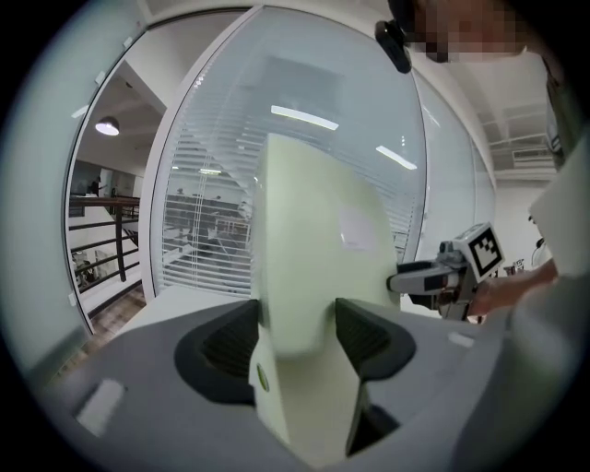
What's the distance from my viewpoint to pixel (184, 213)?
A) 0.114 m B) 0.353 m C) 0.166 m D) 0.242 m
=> B) 0.353 m
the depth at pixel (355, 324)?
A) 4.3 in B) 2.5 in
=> B) 2.5 in
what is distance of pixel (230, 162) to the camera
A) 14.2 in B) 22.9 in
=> A) 14.2 in
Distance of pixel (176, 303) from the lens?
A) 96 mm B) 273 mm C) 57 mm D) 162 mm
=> B) 273 mm
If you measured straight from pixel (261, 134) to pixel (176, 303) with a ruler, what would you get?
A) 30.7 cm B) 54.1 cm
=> B) 54.1 cm
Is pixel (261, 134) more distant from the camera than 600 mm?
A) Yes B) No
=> B) No
